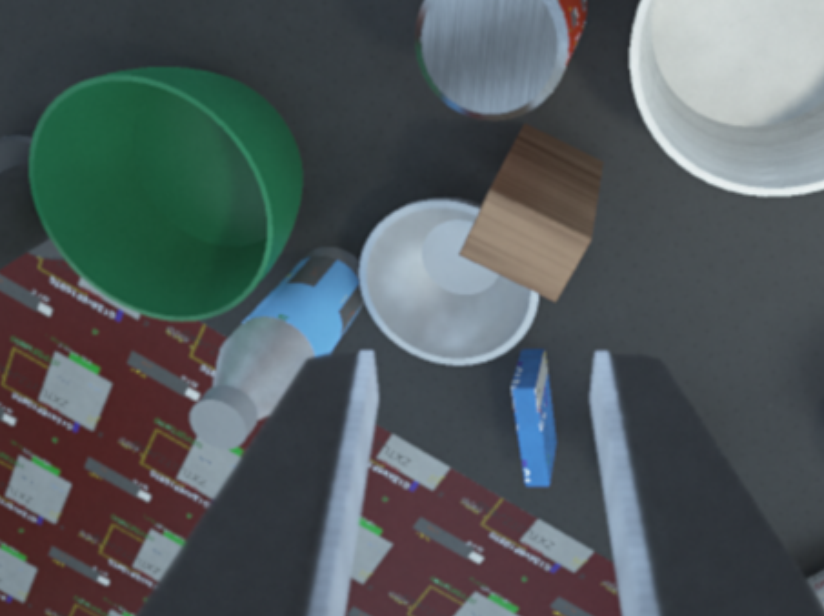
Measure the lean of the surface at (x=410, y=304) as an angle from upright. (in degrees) 34
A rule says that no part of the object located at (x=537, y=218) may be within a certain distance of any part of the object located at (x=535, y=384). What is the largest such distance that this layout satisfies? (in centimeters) 10
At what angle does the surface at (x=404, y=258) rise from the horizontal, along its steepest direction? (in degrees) 50
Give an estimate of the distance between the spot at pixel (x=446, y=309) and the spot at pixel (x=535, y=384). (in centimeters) 8
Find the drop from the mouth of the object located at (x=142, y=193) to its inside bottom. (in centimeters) 8
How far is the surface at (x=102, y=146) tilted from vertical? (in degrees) 14
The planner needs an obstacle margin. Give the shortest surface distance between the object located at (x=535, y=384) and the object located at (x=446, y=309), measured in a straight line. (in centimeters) 2
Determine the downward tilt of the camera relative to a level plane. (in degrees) 57
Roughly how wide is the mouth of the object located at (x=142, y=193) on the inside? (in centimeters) 14
